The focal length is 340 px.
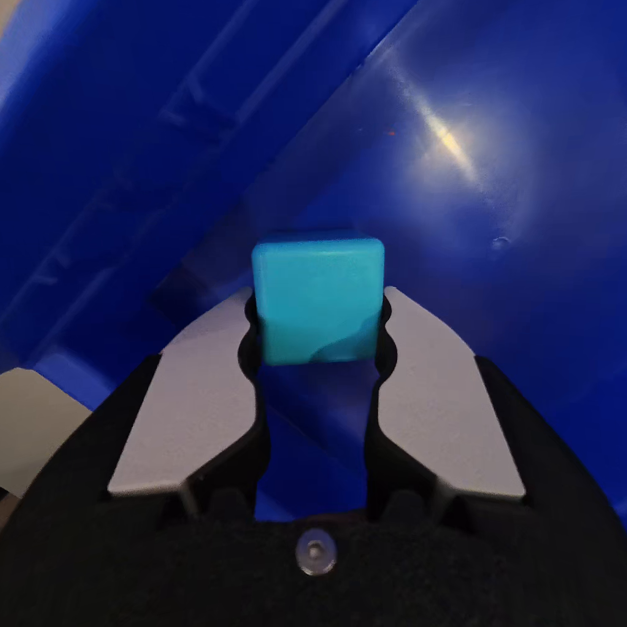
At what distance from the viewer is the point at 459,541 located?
5.0 centimetres

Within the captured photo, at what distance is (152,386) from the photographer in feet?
0.269

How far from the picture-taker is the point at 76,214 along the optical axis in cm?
6.9

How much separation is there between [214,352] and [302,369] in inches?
3.22

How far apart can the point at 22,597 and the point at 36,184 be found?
6.1cm

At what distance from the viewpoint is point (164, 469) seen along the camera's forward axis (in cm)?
6.4

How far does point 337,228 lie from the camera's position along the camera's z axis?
0.145 metres

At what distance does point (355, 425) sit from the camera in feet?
0.592

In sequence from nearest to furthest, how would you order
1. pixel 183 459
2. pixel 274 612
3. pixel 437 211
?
pixel 274 612
pixel 183 459
pixel 437 211

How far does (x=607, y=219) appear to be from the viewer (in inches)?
5.52

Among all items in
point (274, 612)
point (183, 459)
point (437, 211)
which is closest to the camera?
point (274, 612)

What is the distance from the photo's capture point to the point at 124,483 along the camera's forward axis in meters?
0.062

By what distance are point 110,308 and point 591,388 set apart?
0.219 meters

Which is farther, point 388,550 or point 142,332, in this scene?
point 142,332

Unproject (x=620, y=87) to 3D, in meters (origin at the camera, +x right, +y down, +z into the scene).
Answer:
(0.114, -0.084, 0.125)

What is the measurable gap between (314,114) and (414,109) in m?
0.038

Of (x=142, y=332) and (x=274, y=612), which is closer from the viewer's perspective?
(x=274, y=612)

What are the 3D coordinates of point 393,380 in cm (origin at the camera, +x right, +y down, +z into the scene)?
(2.0, 1.6, 8.3)

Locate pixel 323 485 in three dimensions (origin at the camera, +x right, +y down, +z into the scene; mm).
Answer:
(5, 85, 167)

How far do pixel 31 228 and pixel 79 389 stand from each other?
0.075 m

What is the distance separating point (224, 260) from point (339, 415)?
0.098 meters

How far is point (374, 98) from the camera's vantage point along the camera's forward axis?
0.420ft
